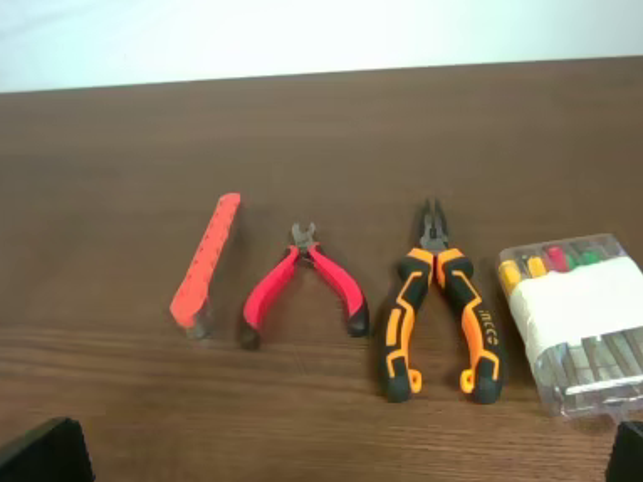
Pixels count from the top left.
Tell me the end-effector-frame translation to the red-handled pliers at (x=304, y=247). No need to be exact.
The gripper should go 1 in left, 3 in down and 10 in forward.
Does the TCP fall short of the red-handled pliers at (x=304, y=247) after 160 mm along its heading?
yes
